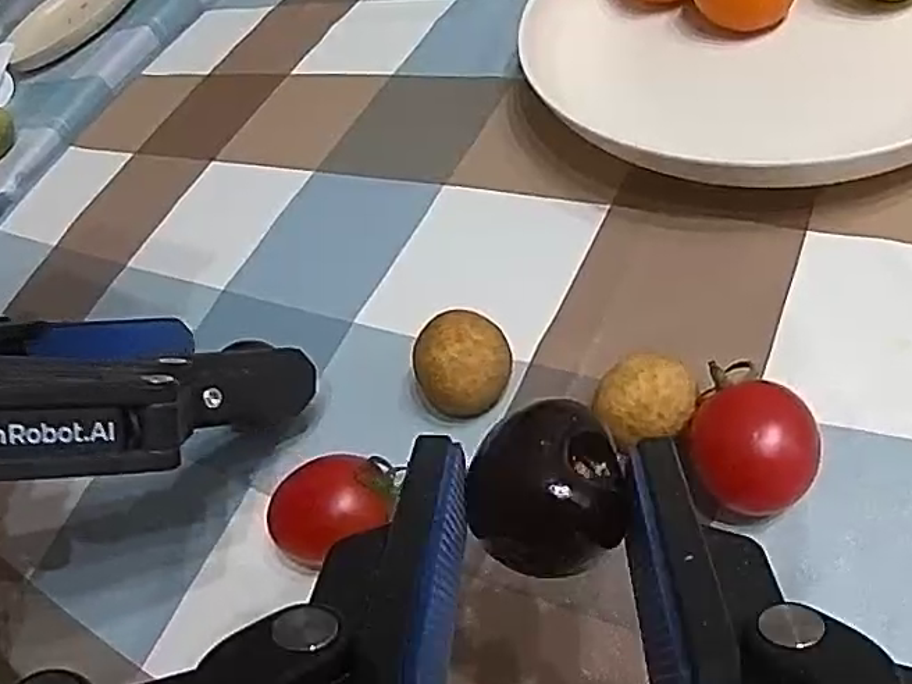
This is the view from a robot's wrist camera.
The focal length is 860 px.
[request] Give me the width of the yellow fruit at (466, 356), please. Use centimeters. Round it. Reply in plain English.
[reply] About 3cm across.
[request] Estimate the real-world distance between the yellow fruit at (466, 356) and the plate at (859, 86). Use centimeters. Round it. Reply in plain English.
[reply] About 18cm, straight-line.
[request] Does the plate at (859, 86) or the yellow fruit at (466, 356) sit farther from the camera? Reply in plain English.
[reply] My answer is the plate.
